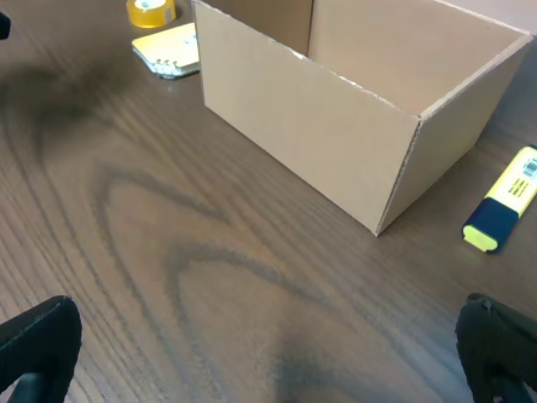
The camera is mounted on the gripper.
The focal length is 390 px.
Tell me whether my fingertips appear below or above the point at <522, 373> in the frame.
Above

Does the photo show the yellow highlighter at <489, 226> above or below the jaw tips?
Above

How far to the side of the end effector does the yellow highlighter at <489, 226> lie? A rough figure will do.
Right 14cm

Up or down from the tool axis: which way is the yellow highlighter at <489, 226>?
Down

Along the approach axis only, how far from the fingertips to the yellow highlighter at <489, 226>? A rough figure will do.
Roughly 15cm

